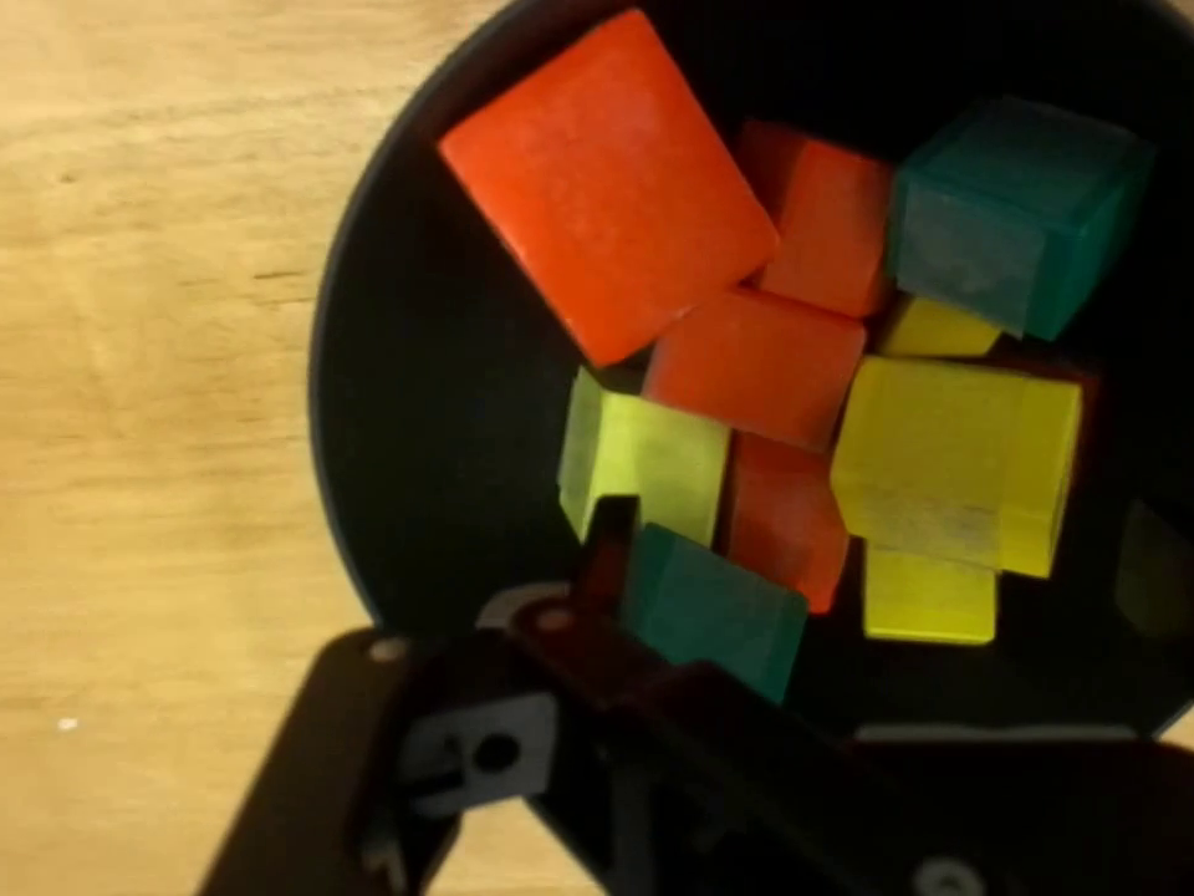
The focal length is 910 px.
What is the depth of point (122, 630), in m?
0.249
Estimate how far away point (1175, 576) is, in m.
0.145
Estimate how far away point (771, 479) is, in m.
0.185
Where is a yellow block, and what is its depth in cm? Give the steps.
Location: (925, 595)
Opposite edges: (865, 590), (996, 600)
Apparent size = sqrt((996 - 865)^2 + (600 - 590)^2) = 131 px
Physical size ≈ 2.7 cm
Distance from the camera = focal length * physical size / apparent size = 910 * 2.7 / 131 = 18.8 cm
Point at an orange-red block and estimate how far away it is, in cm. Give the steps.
Location: (593, 166)
Opposite edges: (534, 72), (691, 307)
Apparent size = sqrt((691 - 534)^2 + (307 - 72)^2) = 283 px
Physical size ≈ 4.6 cm
Distance from the camera = focal length * physical size / apparent size = 910 * 4.6 / 283 = 14.8 cm
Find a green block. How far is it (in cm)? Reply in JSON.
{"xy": [1019, 191], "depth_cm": 15.1}
